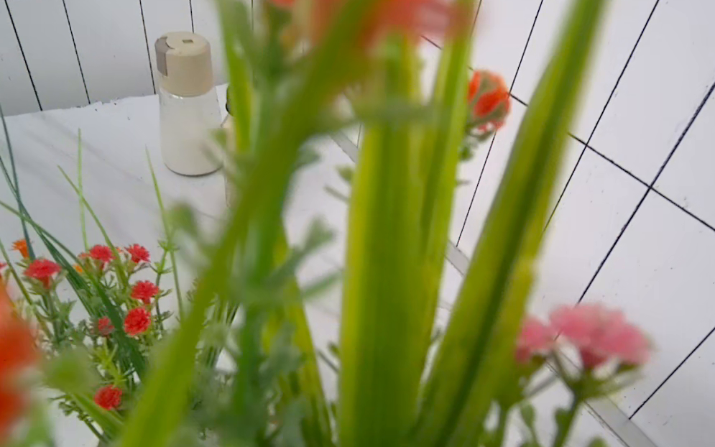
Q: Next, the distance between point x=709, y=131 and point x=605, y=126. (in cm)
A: about 6.3 centimetres
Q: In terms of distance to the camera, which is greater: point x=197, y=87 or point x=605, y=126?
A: point x=197, y=87
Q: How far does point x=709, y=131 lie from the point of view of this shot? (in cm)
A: about 29.1 centimetres
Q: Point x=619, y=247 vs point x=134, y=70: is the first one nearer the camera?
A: yes
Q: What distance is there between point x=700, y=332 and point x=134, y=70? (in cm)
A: about 65.8 centimetres
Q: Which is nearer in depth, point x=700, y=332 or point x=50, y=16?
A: point x=700, y=332
